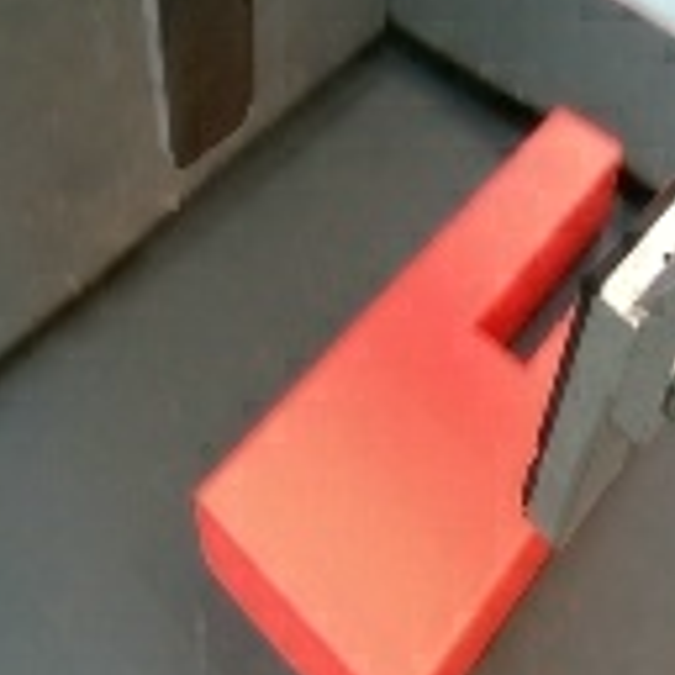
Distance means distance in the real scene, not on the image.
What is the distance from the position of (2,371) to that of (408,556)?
13.3cm

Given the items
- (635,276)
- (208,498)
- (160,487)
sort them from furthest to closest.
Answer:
(160,487) > (208,498) > (635,276)

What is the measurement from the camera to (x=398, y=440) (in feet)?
0.65

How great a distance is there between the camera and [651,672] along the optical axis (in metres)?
0.19

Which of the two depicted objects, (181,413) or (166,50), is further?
(181,413)

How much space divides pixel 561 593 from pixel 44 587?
13.0 centimetres

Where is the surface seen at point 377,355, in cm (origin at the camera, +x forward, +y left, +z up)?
(21.1, -1.0, -0.4)

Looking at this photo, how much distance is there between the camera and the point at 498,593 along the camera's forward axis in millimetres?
181

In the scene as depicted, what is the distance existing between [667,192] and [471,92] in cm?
20.2

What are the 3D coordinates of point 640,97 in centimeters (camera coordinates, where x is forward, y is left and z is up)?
(27.1, -9.6, 5.6)

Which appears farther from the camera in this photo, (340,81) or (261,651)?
(340,81)

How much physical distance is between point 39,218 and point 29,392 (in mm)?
39

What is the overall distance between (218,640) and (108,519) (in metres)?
0.04

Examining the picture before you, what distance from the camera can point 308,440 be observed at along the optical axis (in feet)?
0.65

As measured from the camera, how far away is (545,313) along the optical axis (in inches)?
9.90

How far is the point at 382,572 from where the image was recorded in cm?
17.9

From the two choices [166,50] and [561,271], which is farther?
[561,271]

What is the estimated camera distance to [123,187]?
0.26 metres

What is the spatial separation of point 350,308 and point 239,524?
3.29 inches

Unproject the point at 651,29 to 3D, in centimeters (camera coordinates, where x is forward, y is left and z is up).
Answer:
(27.2, -9.9, 7.3)

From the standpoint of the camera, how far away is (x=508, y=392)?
20.5 centimetres

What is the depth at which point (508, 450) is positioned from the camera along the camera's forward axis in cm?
19.6

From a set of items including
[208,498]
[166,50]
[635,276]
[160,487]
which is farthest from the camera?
[160,487]
